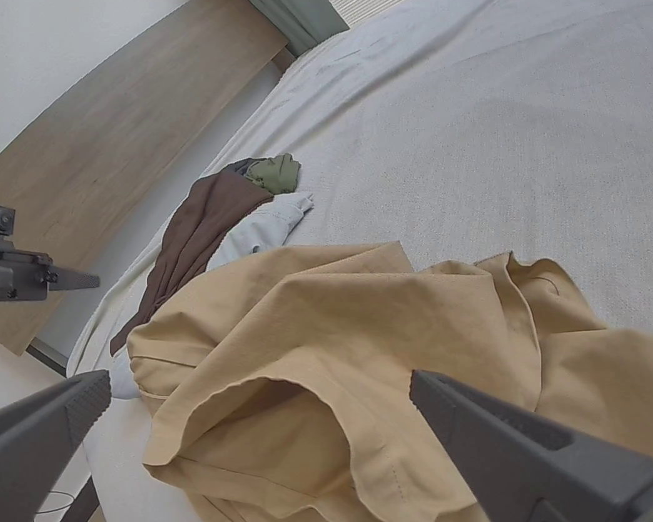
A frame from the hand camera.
| far object the spot at <54, 105> vs the spot at <408, 305> | the spot at <54, 105> |
| further back: the spot at <214, 249> or the spot at <55, 111> | the spot at <55, 111> |
| the spot at <324, 79> ↔ the spot at <320, 224> distance | 56.7 cm |
| nearer item, the spot at <324, 79> vs the spot at <320, 224> | the spot at <320, 224> |
| the spot at <546, 119> distance from viewpoint | 27.9 cm |
| the spot at <214, 249> distance from the spot at <55, 111> | 71.7 cm |
